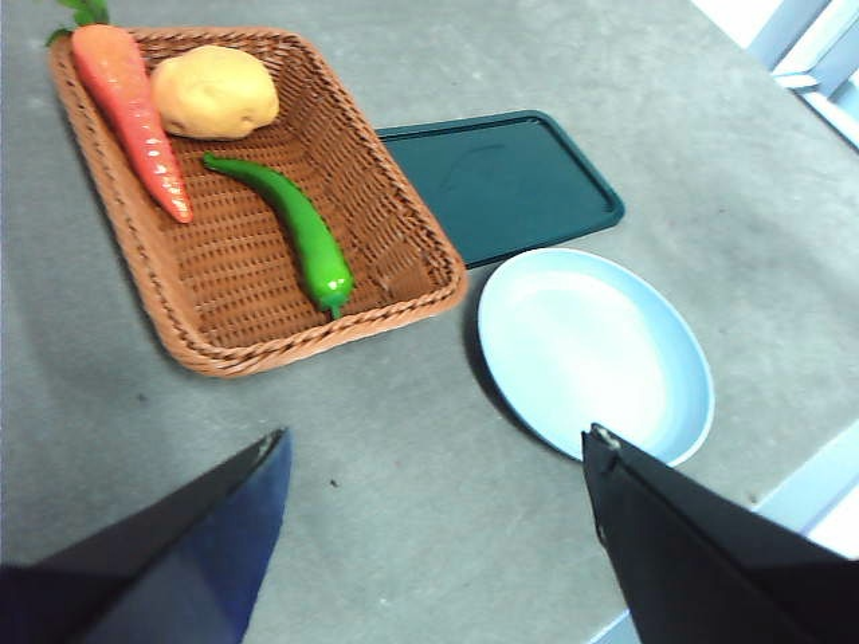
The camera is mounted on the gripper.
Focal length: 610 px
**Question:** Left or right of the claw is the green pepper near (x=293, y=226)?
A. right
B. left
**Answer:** B.

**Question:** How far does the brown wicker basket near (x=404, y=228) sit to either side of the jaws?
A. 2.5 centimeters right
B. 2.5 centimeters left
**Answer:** B.

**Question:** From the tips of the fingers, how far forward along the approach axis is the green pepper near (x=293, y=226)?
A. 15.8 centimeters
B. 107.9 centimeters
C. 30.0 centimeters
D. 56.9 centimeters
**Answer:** C.

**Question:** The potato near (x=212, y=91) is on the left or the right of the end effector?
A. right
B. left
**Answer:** B.

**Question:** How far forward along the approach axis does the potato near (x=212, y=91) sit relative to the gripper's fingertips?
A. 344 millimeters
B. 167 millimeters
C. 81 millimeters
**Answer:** A.

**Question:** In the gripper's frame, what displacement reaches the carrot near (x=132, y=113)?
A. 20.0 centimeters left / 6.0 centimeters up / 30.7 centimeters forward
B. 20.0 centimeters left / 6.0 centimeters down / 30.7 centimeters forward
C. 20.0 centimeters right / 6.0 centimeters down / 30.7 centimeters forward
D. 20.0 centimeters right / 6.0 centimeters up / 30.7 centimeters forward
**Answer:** A.

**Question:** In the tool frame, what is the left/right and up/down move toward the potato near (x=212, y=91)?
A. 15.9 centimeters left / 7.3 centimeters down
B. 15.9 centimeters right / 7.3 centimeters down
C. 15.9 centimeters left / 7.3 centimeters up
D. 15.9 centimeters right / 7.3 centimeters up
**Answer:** C.

